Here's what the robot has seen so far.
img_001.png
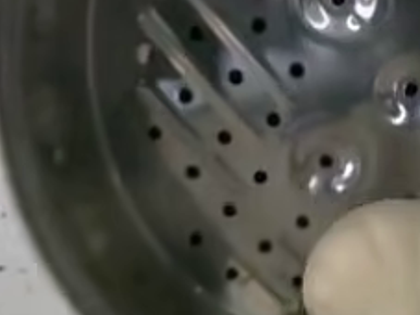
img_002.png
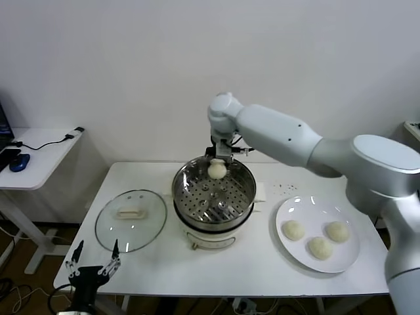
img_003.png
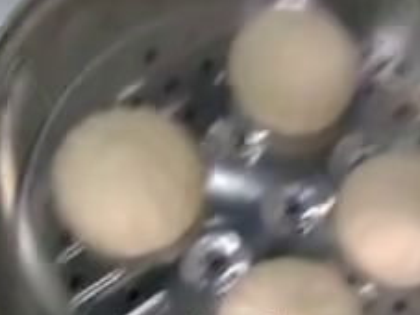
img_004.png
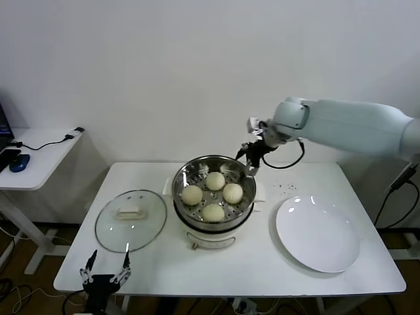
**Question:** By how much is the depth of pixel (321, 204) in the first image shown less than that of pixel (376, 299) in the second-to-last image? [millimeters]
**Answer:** 75

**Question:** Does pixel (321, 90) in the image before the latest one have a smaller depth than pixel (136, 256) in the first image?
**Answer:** no

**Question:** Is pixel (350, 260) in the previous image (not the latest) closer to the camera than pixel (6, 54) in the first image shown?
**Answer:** no

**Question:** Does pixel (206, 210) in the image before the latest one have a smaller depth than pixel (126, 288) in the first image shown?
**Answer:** no

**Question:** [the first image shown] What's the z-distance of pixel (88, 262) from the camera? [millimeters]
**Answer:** 241

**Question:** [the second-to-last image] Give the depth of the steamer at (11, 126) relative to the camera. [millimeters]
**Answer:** 327

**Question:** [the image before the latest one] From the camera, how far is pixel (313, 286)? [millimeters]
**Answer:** 297

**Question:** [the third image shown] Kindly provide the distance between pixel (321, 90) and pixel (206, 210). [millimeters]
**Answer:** 94

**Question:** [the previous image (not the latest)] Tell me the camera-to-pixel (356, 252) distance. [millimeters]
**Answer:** 314

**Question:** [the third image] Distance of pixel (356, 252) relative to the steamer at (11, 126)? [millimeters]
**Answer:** 181

